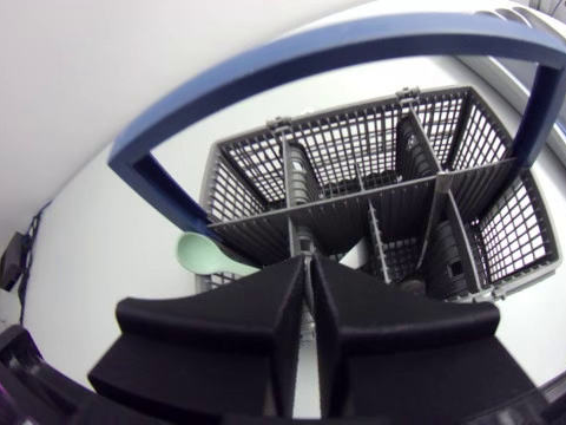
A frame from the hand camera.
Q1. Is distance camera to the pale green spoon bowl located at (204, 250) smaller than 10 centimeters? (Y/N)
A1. N

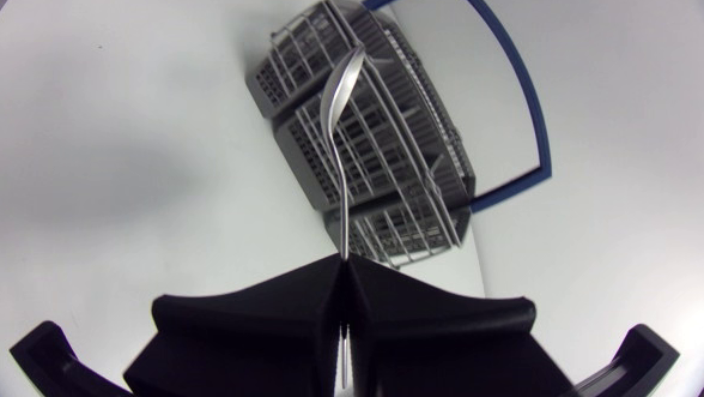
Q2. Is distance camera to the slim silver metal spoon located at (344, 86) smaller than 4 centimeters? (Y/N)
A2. N

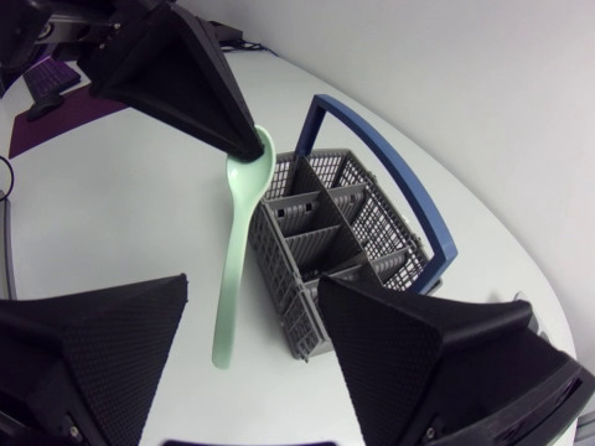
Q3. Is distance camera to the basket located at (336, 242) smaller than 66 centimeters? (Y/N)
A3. Y

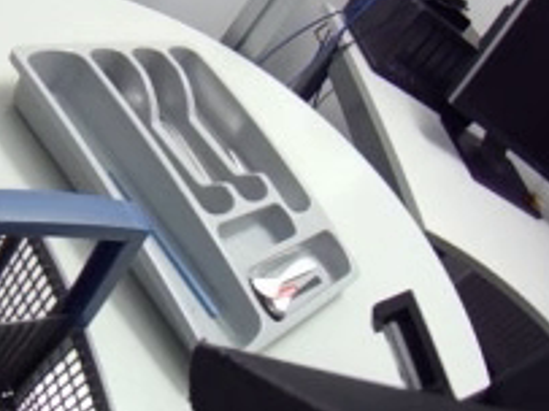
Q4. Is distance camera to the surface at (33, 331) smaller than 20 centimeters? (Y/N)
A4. N

